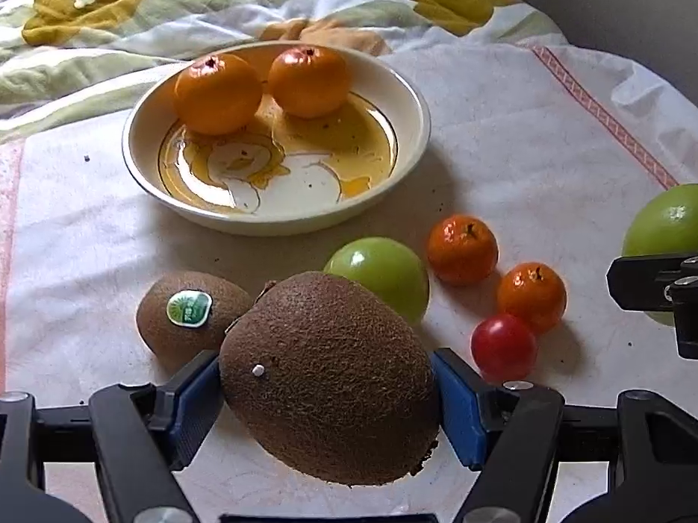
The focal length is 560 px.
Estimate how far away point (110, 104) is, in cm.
72.4
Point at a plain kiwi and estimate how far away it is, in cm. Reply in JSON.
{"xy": [342, 400], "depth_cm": 12.1}
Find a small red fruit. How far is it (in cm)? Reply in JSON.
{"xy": [504, 345], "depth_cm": 25.0}
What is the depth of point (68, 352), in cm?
27.2
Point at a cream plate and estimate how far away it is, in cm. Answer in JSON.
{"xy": [280, 177], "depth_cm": 35.4}
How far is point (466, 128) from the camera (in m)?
0.400
